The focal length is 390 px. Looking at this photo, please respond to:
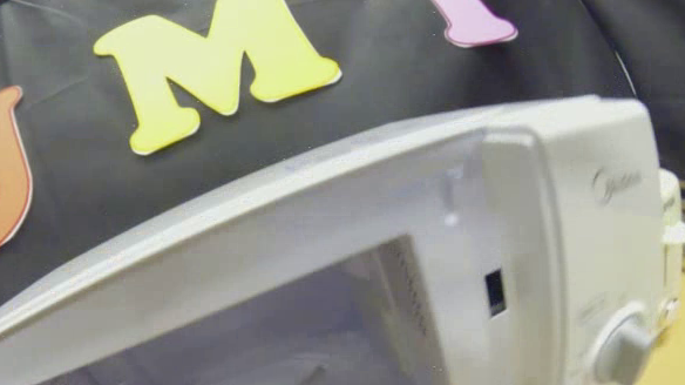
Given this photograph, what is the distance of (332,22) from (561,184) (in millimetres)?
626

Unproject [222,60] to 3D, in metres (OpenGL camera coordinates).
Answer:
(-0.188, 0.265, -0.574)

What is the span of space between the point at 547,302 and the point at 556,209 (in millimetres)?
45

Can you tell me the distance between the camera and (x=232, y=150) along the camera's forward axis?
0.564 meters

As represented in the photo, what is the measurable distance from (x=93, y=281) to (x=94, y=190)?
499 millimetres

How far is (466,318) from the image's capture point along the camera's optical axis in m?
0.141

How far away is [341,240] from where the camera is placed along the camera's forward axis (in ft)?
0.384

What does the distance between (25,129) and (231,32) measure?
39.5 centimetres

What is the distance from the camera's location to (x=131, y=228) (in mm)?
504

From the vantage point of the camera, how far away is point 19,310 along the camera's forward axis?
3.65 inches

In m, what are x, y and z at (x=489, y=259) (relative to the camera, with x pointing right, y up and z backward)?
(0.059, -0.027, -0.137)

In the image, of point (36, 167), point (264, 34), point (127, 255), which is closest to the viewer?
point (127, 255)

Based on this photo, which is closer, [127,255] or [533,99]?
[127,255]

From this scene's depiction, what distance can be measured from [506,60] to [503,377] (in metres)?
0.733

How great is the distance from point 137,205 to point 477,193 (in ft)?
1.717

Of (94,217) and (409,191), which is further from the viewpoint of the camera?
(94,217)

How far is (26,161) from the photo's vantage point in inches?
18.01

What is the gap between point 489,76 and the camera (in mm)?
675

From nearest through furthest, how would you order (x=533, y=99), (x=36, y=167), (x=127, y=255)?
1. (x=127, y=255)
2. (x=36, y=167)
3. (x=533, y=99)

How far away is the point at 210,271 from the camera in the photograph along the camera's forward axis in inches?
4.23

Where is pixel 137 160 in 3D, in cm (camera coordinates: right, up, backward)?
(-31.0, 7.5, -51.7)

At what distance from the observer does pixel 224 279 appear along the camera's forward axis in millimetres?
108
